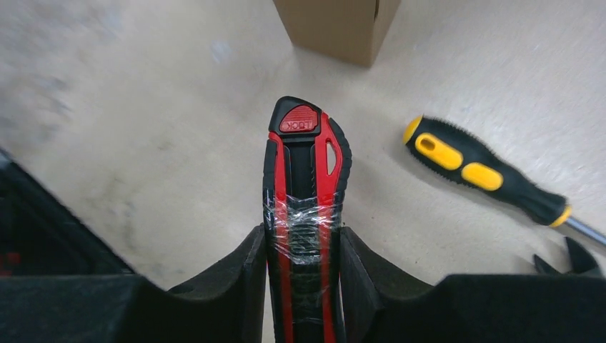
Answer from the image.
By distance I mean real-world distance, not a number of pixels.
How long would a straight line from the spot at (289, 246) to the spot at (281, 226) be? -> ~0.9 cm
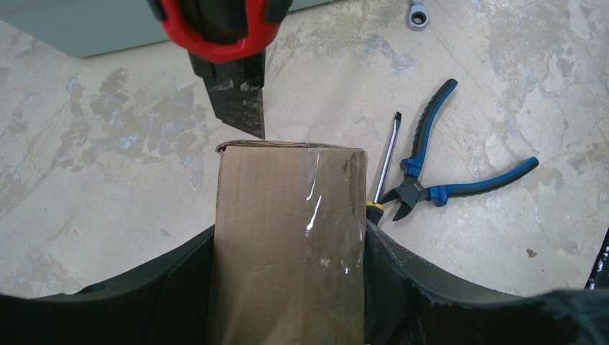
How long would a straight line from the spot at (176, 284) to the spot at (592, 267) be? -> ~35.9 cm
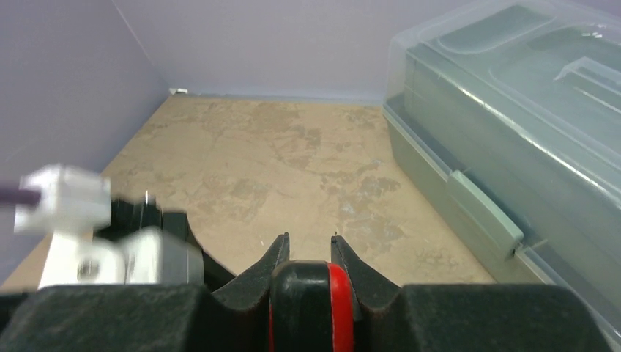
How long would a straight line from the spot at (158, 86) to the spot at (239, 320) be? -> ~89.3 cm
